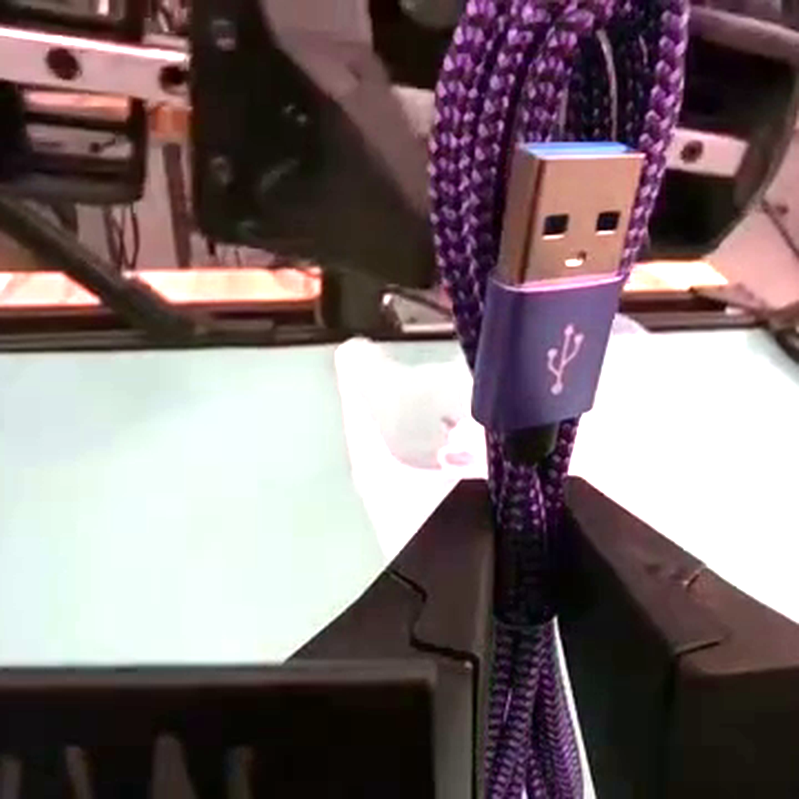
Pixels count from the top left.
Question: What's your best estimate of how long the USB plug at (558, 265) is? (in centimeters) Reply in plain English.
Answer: Based on the photo, the length of the USB plug at (558, 265) is estimated at 3.2 centimeters.

